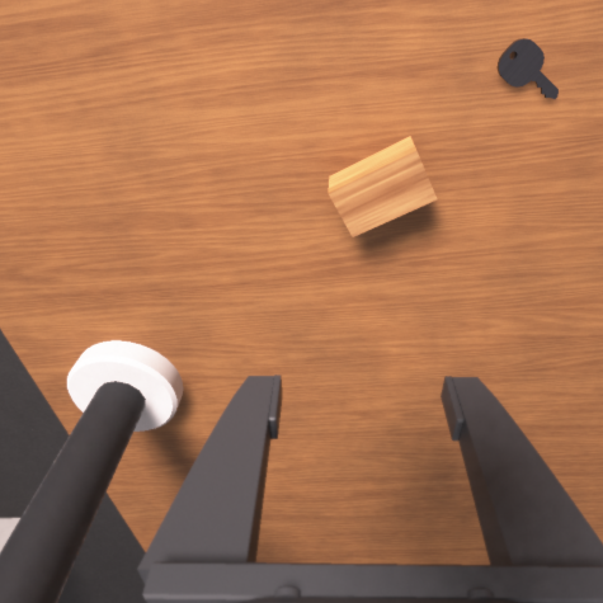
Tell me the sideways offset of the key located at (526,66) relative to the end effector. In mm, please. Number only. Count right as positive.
+95

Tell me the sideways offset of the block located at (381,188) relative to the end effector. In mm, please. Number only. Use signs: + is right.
+20

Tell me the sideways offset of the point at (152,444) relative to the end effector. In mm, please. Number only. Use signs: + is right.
-180

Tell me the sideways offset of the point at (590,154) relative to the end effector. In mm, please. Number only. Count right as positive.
+146

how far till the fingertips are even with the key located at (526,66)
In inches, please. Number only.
6.7

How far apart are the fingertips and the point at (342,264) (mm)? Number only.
187

